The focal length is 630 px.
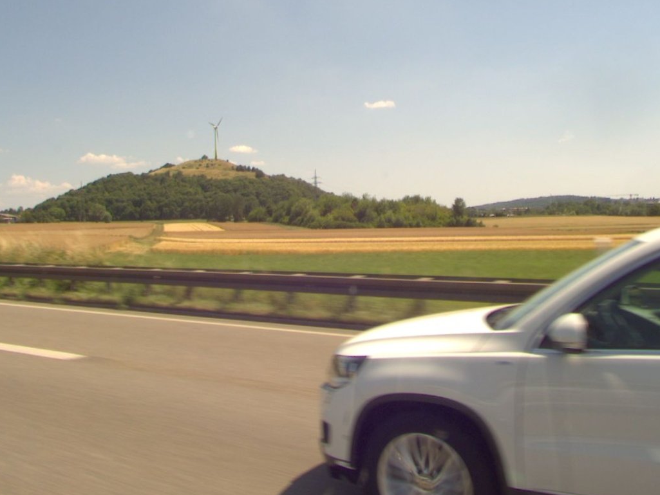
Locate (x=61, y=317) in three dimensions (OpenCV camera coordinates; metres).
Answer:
(-5.17, 1.28, 12.20)

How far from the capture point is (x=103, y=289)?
49.9ft

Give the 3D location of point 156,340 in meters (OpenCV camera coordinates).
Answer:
(-2.55, 1.32, 9.33)

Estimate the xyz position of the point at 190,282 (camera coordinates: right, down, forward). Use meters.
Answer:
(-2.88, 0.70, 13.04)

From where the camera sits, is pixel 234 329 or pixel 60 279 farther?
pixel 60 279

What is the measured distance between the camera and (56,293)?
15464mm

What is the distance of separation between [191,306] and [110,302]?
2.43 meters

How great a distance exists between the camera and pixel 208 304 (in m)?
12.9

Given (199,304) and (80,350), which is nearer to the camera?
(80,350)

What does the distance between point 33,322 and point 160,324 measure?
2.26 metres

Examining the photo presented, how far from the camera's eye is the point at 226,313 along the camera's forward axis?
40.0 feet

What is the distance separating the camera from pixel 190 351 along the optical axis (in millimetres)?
8516

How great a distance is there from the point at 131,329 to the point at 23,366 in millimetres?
3062

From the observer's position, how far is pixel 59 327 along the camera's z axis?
10640mm

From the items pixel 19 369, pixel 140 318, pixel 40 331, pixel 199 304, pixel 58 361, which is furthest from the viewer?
pixel 199 304

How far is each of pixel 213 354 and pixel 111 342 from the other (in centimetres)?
195

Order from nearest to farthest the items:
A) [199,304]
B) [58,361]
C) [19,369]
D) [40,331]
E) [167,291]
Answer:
1. [19,369]
2. [58,361]
3. [40,331]
4. [199,304]
5. [167,291]

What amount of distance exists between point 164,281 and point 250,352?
5.60 m

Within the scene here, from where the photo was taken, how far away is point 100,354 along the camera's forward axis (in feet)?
26.8

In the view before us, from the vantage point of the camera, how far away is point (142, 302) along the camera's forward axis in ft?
44.6

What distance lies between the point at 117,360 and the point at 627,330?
6.38 m

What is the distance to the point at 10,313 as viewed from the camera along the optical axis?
1274 cm

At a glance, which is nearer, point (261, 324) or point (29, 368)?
point (29, 368)
